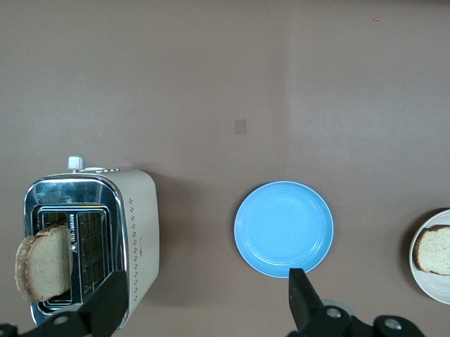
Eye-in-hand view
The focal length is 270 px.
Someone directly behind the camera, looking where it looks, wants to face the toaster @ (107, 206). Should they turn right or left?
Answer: Left
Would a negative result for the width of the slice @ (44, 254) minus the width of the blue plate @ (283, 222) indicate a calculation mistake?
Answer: No
